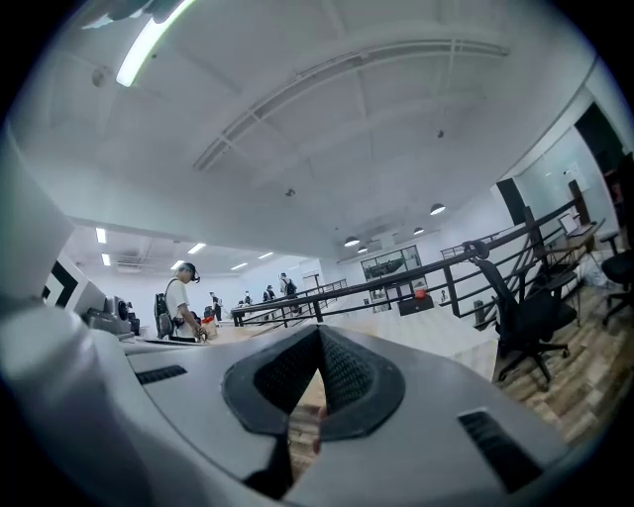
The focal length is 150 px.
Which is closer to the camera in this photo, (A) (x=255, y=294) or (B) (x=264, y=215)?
(B) (x=264, y=215)

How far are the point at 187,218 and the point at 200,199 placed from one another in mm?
440

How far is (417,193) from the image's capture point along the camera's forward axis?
4.815 m

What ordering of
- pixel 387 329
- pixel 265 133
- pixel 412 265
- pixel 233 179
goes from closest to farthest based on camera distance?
pixel 387 329, pixel 265 133, pixel 233 179, pixel 412 265

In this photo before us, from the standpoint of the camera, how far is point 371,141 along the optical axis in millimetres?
2765

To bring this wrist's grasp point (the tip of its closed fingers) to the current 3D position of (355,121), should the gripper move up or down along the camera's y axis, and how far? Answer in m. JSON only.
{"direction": "up", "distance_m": 2.487}

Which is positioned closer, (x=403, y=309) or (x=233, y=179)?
(x=403, y=309)

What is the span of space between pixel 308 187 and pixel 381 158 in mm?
2055

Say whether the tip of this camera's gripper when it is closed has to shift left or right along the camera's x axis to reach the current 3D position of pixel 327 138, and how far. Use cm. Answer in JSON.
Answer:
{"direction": "right", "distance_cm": 19.0}

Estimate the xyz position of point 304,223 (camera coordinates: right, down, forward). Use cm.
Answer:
(-47.6, -98.8, 523.9)

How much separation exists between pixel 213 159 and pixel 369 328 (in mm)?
3213

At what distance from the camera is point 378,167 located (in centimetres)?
355.7

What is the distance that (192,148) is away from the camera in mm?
1701

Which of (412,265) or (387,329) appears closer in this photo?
(387,329)

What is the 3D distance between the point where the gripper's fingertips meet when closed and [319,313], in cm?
170.5

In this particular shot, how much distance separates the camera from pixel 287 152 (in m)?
2.693

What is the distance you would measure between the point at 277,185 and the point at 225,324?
3529 mm

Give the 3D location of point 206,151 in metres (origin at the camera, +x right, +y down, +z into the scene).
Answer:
(-1.818, -1.637, 1.845)

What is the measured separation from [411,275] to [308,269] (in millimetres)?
4784

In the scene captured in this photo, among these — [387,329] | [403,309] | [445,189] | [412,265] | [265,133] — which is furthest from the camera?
[412,265]

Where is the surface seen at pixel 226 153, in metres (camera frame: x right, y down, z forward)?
(-1.710, -1.817, 2.261)

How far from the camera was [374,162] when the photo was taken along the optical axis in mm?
3390

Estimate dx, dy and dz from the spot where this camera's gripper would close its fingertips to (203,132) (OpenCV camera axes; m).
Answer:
(-1.691, -1.822, 1.441)

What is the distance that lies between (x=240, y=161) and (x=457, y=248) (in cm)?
826.1

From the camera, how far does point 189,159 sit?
1854 millimetres

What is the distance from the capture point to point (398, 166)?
3.577 meters

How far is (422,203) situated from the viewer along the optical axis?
552.3cm
